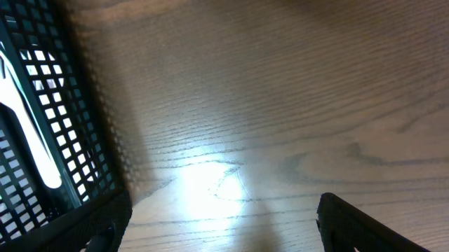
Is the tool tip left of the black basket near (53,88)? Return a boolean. False
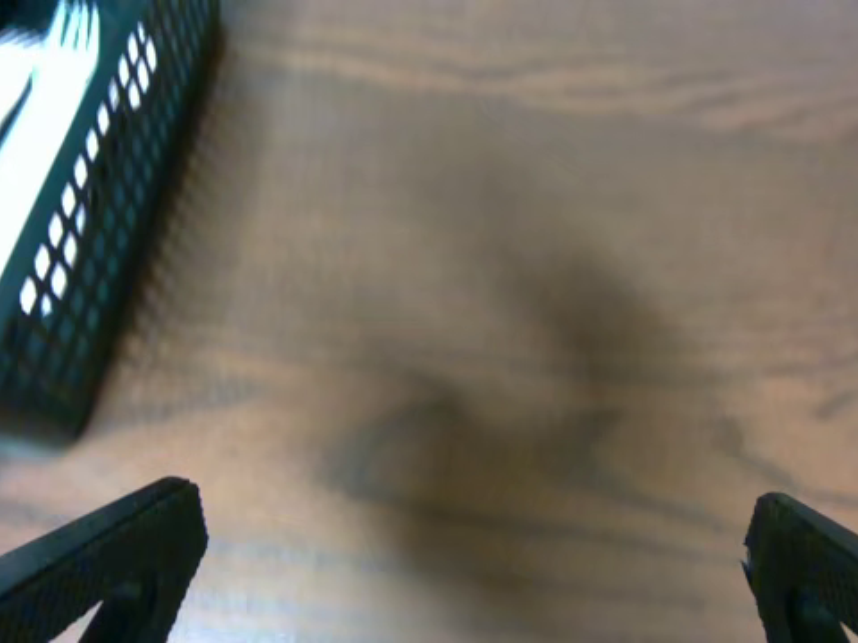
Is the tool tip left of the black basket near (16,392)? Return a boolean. False
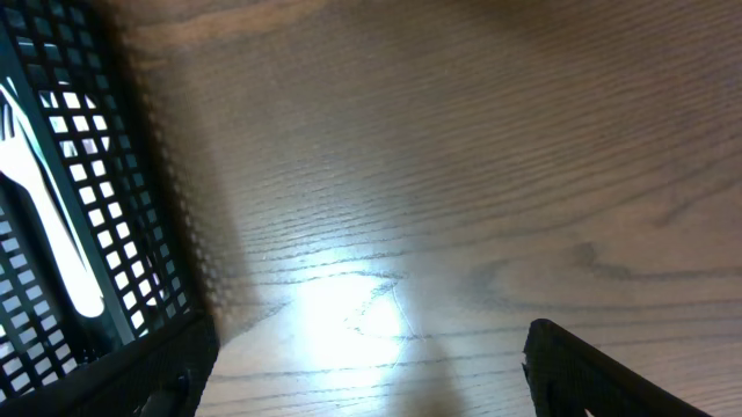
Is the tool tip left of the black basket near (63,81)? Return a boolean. False
